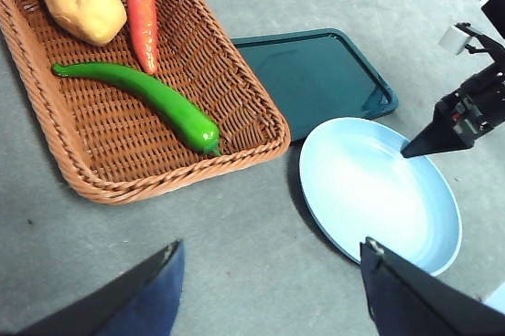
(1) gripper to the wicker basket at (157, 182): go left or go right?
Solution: Going by the photo, left.
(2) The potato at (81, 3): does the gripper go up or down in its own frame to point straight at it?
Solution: To aim directly at the potato at (81, 3), the end effector must shift, in its own frame, up.
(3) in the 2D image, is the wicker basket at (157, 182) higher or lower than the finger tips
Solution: The wicker basket at (157, 182) is higher in the 2D image.
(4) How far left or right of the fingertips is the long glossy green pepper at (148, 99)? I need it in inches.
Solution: Looks like 4.5 in to the left.
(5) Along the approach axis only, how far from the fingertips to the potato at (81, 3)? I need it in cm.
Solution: 29.1 cm in the pointing direction.
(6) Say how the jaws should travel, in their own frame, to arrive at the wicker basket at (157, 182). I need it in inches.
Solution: Move 3.3 in to the left, 1.7 in down and 6.5 in forward.
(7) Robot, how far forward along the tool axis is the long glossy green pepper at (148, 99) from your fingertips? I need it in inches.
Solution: The long glossy green pepper at (148, 99): 10.5 in.
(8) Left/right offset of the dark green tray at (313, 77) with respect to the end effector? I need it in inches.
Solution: About 2.0 in to the right.
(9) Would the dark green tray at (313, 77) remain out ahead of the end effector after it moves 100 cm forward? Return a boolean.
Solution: false
